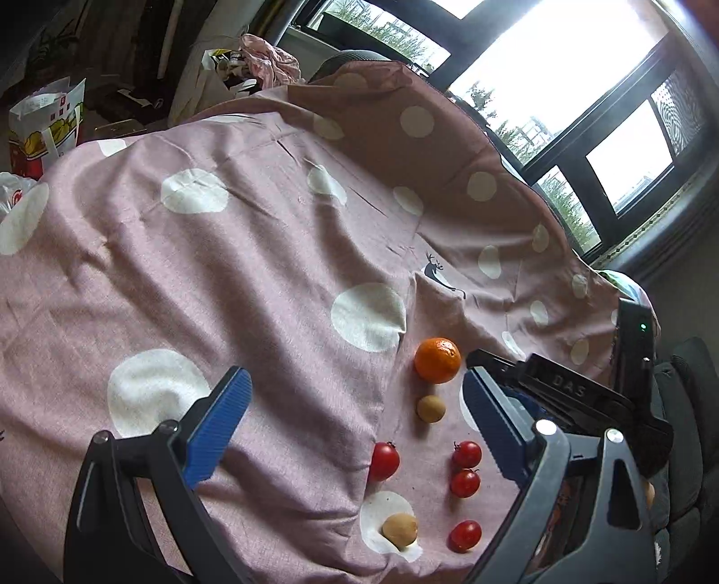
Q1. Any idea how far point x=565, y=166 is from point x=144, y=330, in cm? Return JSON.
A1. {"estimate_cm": 148.0}

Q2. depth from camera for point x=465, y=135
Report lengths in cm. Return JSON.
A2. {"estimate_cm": 47.3}

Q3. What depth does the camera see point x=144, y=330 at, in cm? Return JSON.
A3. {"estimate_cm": 13.3}

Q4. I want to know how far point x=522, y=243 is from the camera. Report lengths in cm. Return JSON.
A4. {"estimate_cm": 53.1}

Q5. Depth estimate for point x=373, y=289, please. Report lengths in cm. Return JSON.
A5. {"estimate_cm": 25.1}

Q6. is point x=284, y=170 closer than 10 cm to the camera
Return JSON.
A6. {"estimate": false}

